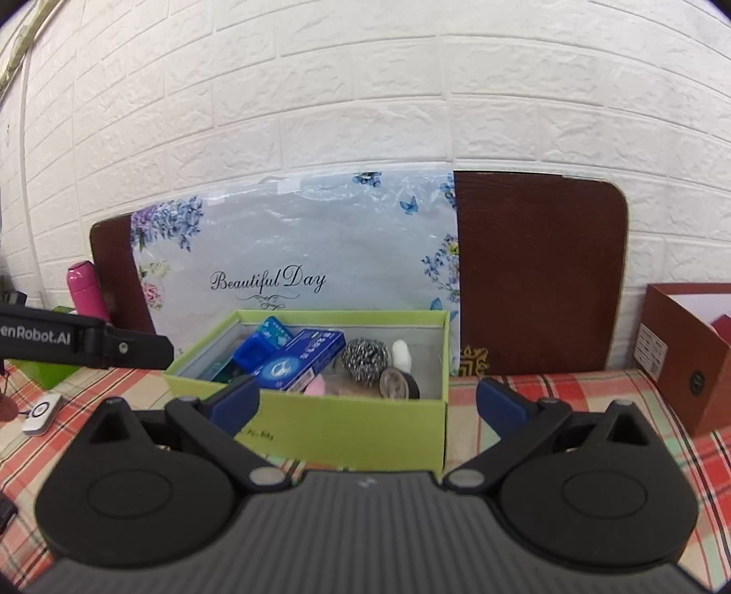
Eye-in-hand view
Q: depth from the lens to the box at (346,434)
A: 26 centimetres
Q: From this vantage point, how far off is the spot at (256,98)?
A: 36 centimetres
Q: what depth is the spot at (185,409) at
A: 8 centimetres
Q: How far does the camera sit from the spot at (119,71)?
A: 37 centimetres
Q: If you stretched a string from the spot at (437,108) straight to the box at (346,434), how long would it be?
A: 34 centimetres
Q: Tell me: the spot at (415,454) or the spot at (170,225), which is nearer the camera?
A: The spot at (415,454)
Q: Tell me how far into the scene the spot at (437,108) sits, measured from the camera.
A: 33 centimetres
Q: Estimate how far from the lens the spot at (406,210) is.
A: 35 centimetres
